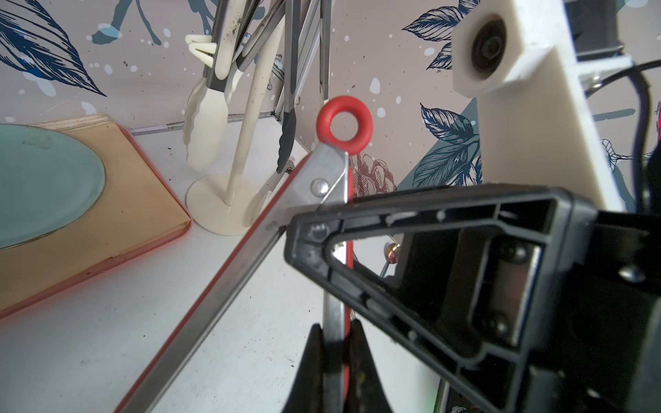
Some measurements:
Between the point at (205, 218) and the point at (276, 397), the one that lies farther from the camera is the point at (205, 218).
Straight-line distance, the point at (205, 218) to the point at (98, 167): 163 mm.
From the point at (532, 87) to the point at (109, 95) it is 605 mm.
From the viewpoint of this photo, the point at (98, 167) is 348 mm away.
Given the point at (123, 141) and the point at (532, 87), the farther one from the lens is the point at (123, 141).
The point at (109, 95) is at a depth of 426 mm.
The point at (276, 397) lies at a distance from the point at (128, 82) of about 565 mm.
